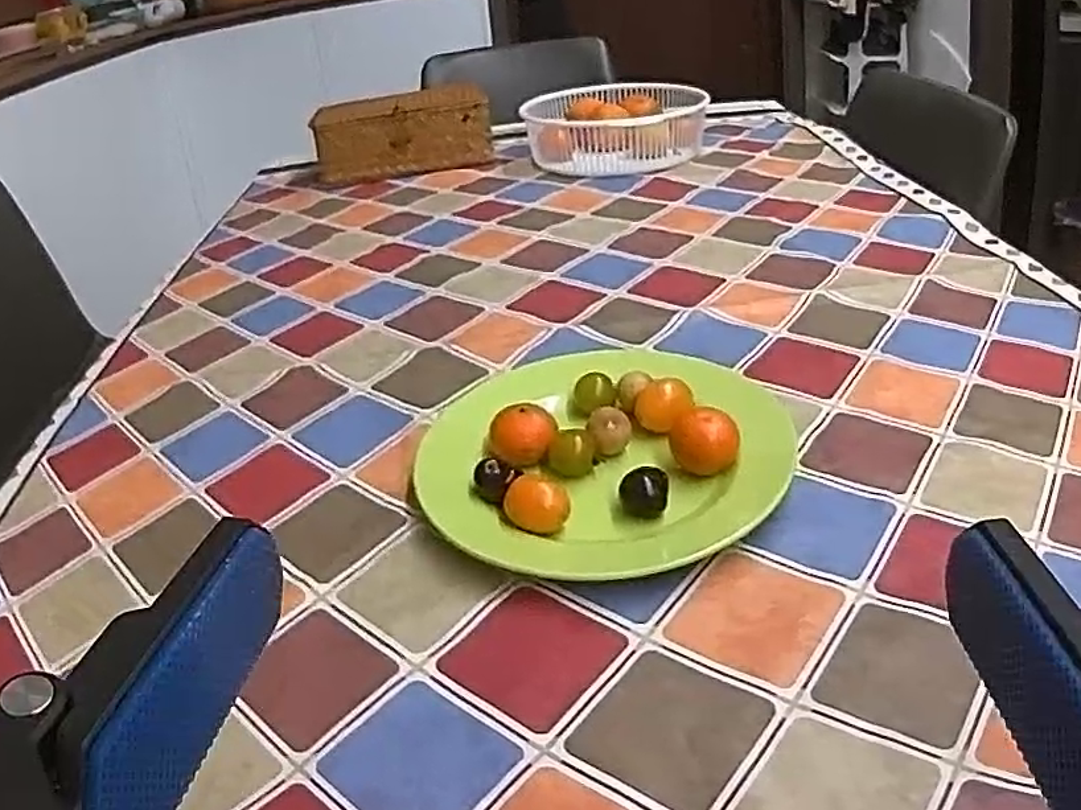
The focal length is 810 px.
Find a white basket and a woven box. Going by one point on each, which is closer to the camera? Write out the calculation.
White basket: at (613, 127), depth ≈ 98.1 cm
Woven box: at (402, 134), depth ≈ 109.3 cm
Depths: 98.1 < 109.3
Closer to the camera: white basket
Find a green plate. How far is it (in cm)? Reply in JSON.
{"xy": [730, 521], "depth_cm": 40.0}
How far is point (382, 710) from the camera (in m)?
0.318
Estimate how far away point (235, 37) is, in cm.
192.0
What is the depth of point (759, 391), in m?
0.505
